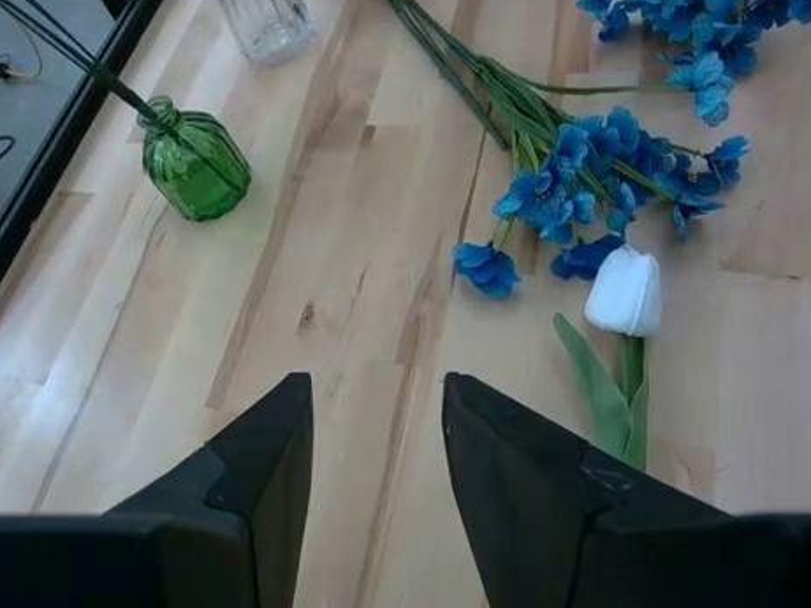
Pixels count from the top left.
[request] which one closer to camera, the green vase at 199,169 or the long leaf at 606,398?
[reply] long leaf
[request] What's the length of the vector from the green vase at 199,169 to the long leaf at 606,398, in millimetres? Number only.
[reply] 281
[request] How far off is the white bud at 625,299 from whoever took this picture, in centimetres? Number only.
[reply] 26.7
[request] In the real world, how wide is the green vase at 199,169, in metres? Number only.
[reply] 0.059
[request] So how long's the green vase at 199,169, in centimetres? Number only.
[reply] 8.8
